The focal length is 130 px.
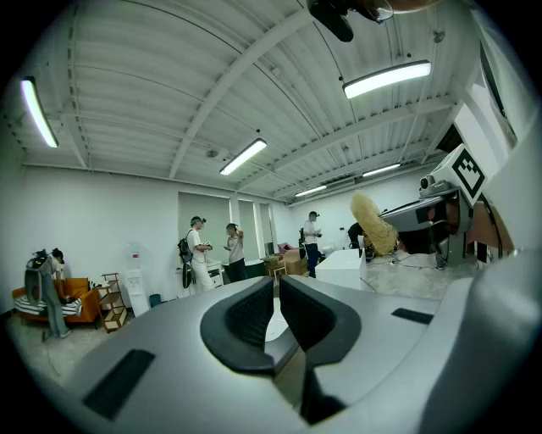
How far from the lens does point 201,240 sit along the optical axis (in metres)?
2.818

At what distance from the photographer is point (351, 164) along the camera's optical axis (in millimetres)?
3195

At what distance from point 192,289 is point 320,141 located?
3.642m

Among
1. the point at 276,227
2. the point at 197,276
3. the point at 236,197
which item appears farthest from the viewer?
the point at 276,227

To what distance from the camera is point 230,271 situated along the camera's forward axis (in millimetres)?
2419

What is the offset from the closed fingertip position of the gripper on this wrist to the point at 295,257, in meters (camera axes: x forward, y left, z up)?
(3.308, -0.647, -1.142)

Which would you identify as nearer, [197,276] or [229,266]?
[197,276]

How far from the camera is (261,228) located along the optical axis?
177.72 inches

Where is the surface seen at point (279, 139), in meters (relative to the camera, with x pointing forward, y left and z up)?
(2.080, -0.132, 1.336)

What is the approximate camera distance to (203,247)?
78.55 inches

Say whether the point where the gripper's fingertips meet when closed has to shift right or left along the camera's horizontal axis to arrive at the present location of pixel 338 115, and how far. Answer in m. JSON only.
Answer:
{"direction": "right", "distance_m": 1.023}

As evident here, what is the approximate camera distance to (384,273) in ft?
6.544

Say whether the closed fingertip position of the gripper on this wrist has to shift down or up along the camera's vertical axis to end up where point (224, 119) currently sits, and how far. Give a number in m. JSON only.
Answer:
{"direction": "up", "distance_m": 1.353}

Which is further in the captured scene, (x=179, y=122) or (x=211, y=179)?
(x=211, y=179)

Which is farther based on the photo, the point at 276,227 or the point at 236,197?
the point at 276,227

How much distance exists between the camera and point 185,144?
5.046 ft

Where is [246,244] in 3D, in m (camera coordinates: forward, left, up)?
(3.916, 0.806, -0.952)

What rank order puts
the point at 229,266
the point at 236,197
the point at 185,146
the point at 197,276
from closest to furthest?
the point at 185,146 → the point at 197,276 → the point at 229,266 → the point at 236,197

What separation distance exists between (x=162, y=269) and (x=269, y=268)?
2477 mm

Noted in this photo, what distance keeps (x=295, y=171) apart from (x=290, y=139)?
140.6cm

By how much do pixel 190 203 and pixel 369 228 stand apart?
11.139 ft

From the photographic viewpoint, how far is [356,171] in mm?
3772

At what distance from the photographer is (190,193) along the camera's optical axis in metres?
2.816

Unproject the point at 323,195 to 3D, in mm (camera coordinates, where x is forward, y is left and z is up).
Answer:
(4847, -2012, 756)

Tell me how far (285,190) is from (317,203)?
5.355 feet

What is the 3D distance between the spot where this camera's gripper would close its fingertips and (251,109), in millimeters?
1942

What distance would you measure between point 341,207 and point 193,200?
506.3cm
